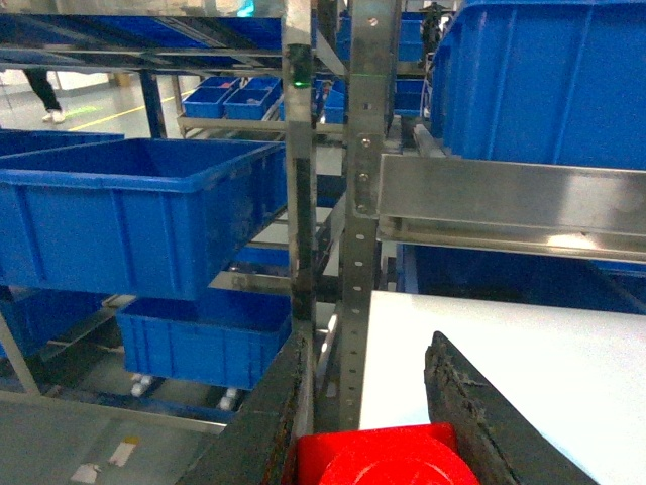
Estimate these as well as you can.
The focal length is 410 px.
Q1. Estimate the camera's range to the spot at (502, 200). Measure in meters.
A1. It's roughly 0.435m from the lens.

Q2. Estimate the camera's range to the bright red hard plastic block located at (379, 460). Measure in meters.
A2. It's roughly 0.070m from the lens.

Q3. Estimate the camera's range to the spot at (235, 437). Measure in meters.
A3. It's roughly 0.065m from the lens.

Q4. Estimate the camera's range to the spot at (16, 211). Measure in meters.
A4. It's roughly 0.522m from the lens.

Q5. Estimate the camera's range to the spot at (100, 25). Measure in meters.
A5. It's roughly 0.543m from the lens.

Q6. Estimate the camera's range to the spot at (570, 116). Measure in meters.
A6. It's roughly 0.393m from the lens.

